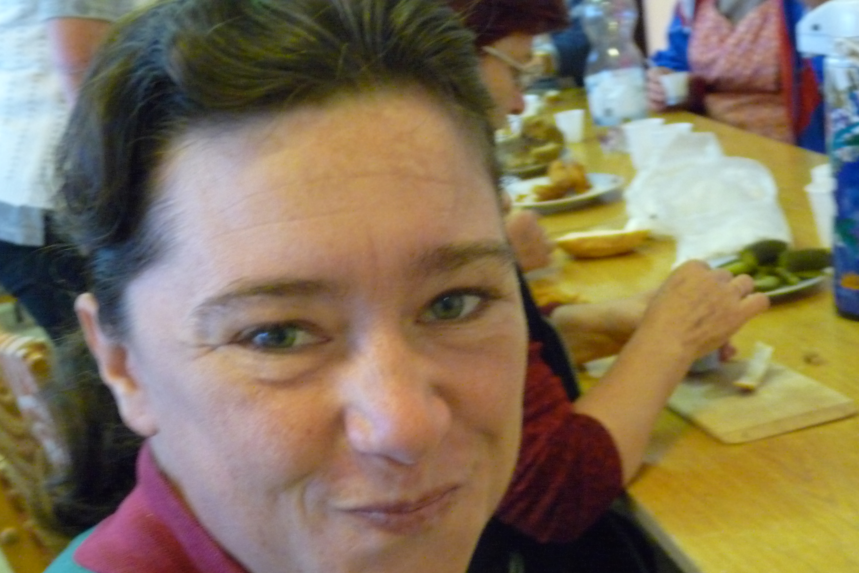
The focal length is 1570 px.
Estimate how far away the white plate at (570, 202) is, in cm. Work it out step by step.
Edge pixels: (507, 191), (623, 182)
Real size ~ 19.4 cm
Size in the image = sqrt((623 - 507)**2 + (191 - 182)**2) = 116 px
Depth = focal length * real size / size in the image = 1570 * 19.4 / 116 = 262.6 cm
